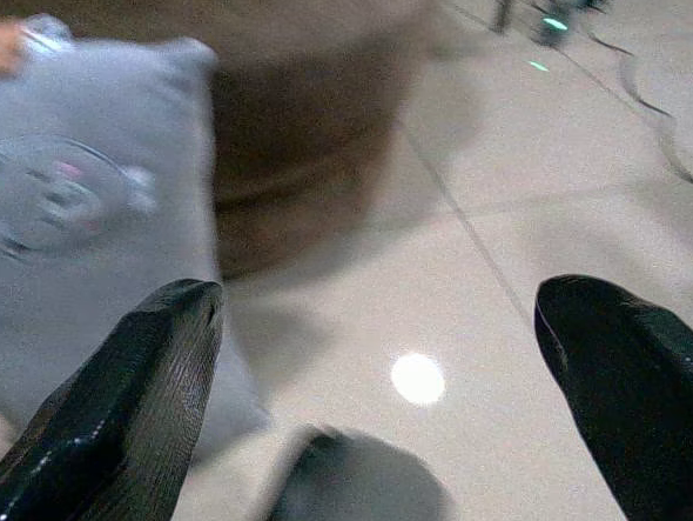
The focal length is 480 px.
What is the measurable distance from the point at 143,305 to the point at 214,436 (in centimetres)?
46.7

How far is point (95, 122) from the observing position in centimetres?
28.0

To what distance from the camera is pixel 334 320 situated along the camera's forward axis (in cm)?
68.6

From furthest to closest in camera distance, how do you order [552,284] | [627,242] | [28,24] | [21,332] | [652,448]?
[627,242] > [21,332] > [28,24] > [552,284] > [652,448]

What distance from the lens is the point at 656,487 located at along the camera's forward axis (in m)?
0.070

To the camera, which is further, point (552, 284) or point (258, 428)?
point (258, 428)

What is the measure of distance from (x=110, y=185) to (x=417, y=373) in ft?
1.525

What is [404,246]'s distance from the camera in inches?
31.43

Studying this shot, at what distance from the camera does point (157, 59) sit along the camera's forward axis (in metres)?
0.288

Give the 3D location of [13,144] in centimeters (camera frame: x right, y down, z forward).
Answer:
(-19.2, -6.7, 27.2)

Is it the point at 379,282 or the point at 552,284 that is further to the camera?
the point at 379,282

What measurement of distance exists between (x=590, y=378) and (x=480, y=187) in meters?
0.861

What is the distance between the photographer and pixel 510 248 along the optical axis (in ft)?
2.664

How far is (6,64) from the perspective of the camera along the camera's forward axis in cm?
27.3

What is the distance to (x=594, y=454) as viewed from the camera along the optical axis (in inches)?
3.35

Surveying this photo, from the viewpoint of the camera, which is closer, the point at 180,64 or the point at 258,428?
the point at 180,64

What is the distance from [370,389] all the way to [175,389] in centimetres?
56.5

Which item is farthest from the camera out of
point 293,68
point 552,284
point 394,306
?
point 394,306

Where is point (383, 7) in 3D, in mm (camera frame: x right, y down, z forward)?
(37, -257, 482)

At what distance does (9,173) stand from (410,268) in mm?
578

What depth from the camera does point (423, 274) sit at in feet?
2.497

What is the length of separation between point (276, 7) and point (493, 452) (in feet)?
1.766

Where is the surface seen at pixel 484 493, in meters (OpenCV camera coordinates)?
(0.157, 0.265, 0.550)
